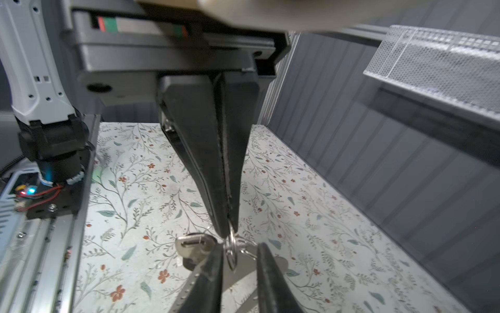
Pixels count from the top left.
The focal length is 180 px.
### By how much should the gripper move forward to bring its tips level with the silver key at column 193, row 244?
Roughly 0.4 inches.

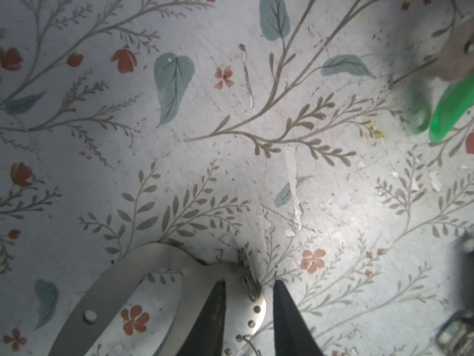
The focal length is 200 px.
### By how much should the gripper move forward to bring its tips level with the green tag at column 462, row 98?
Roughly 0.8 inches.

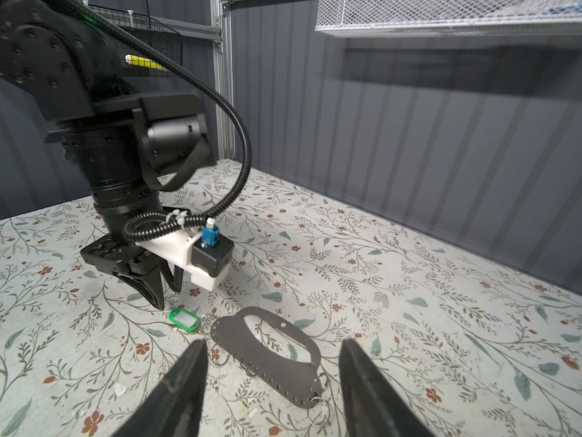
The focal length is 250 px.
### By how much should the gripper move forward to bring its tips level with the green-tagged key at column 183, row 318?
Roughly 7.0 inches.

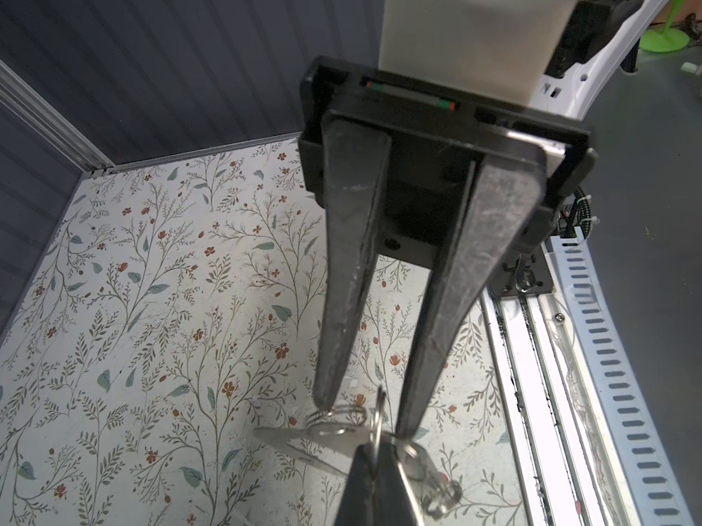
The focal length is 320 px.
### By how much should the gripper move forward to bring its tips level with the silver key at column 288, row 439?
Roughly 7.0 inches.

